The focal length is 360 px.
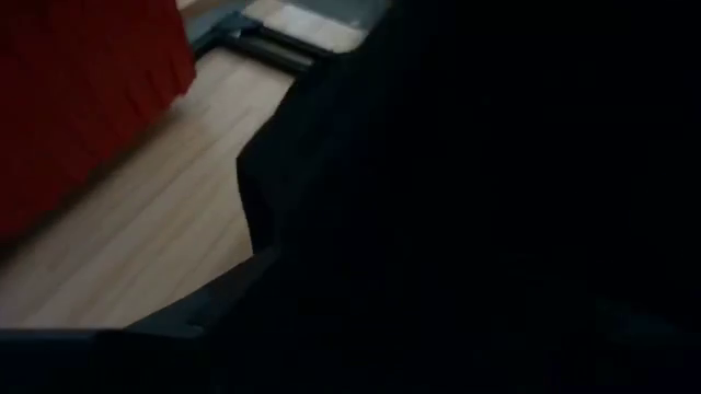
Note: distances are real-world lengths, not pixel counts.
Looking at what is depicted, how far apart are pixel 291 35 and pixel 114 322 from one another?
19.54 inches

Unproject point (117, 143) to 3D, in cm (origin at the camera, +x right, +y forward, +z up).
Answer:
(-26.1, 38.9, 6.3)

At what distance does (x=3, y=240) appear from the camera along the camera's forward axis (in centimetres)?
31.9

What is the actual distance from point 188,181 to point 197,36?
0.901 feet

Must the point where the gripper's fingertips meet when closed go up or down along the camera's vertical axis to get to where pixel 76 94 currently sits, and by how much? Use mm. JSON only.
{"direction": "up", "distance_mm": 115}

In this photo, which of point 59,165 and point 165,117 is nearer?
point 59,165

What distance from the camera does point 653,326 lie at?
2.40 inches

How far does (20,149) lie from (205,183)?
0.546 ft

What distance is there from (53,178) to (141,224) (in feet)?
0.289

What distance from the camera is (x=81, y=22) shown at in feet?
0.971

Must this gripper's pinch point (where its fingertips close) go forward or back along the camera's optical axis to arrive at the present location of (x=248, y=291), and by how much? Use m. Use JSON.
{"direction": "back", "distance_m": 0.036}

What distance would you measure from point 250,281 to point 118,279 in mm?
346

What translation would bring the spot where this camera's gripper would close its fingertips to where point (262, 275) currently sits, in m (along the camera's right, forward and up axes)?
(-0.031, -0.027, 0.002)

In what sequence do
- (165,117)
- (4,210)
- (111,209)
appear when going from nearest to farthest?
(4,210)
(111,209)
(165,117)

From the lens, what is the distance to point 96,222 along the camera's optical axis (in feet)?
1.240

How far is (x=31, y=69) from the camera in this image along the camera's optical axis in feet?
0.905

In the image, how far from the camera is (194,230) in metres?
0.387

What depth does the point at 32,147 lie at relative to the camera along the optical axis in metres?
0.303

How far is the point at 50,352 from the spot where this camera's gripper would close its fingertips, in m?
0.085

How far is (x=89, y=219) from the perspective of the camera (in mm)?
378

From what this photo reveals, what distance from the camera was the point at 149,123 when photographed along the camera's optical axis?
0.417 m

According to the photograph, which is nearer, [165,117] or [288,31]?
[165,117]

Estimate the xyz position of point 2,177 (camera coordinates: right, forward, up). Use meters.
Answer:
(-0.293, 0.293, 0.019)

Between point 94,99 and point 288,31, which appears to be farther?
point 288,31

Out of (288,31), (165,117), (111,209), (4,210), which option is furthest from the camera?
(288,31)

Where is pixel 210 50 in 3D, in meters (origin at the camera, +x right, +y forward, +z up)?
(-0.230, 0.570, 0.242)

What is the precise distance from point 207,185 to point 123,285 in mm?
138
